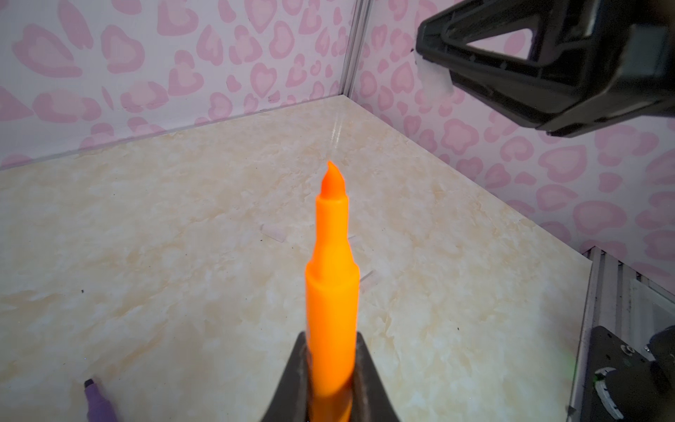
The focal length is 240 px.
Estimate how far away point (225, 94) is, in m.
0.539
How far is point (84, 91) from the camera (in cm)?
38.2
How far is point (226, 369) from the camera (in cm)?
24.3
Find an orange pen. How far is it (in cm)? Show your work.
Pixel: (329, 346)
Edges: (306, 291), (358, 291)
Size in pixels = 358 - 306 = 52 px
Real size ≈ 1.4 cm
Depth = focal length · real size / size in pixels = 240 · 1.4 / 52 = 6.5 cm
